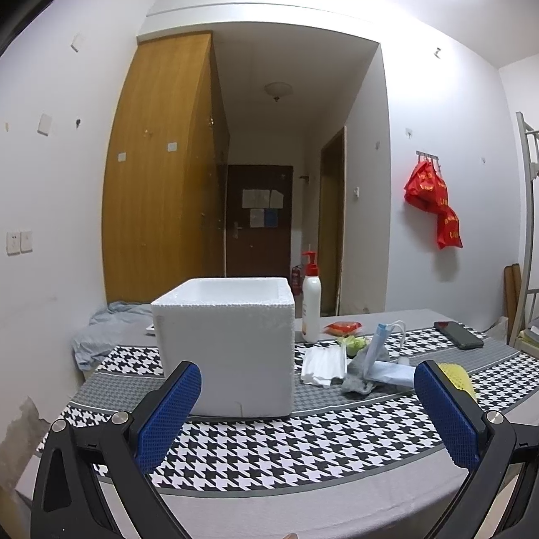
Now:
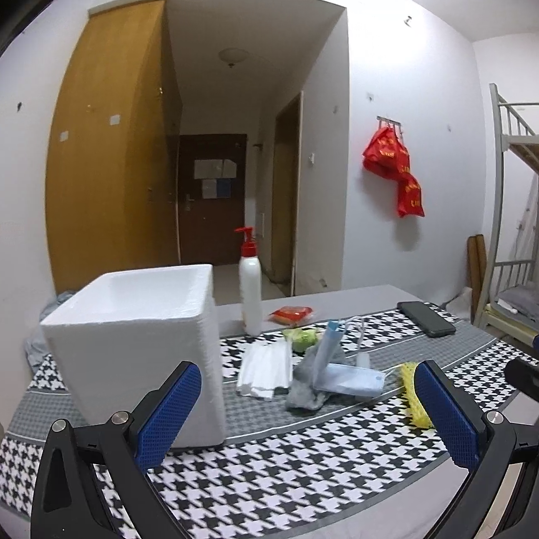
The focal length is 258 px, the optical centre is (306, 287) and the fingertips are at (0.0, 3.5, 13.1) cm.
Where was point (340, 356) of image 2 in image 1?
[385, 356]
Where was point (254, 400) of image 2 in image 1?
[315, 387]
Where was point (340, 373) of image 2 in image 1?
[385, 368]
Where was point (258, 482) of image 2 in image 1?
[318, 443]
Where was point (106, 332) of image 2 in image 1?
[215, 313]
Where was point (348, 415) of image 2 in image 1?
[390, 400]
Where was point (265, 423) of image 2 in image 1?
[324, 403]
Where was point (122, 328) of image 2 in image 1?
[230, 311]
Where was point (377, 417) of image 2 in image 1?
[414, 403]
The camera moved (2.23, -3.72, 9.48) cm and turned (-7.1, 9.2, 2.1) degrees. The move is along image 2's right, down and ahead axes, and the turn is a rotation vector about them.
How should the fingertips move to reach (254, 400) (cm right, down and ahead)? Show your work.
Same point in image 1: (315, 387)
Lens distortion: too large to triangulate
Estimated depth ≈ 31.1 cm
Right of the camera ≈ -6.9 cm
Down from the camera ≈ 14.9 cm
Offset = (right, down, depth) - fingertips = (-6.9, 14.9, 31.1) - (0.0, 3.5, 13.1) = (-6.9, 11.4, 18.0) cm
Is that point where the fingertips would close? no
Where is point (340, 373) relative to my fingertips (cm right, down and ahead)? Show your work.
Same point in image 1: (385, 368)
Lens distortion: small
Corrected for the turn = (385, 368) rotated by (7.1, -9.2, -2.1) degrees = (342, 330)
Parallax in y = 330 - 373 = -43 px
Pixels from centre = 330 - 287 = 43 px
Depth = (focal length · move down - pixels from centre · move ahead) / parallax = (258 · (-3.72) - 43 · 9.48) / (-43) = (-959.76 - 407.64) / (-43) = -1367.4 / (-43) = 31.8 cm
Right of the camera ≈ 4.3 cm
Down from the camera ≈ 11.2 cm
Offset = (right, down, depth) - fingertips = (4.3, 11.2, 31.8) - (0.0, 3.5, 13.1) = (4.3, 7.7, 18.7) cm
Is that point where the fingertips would close? no
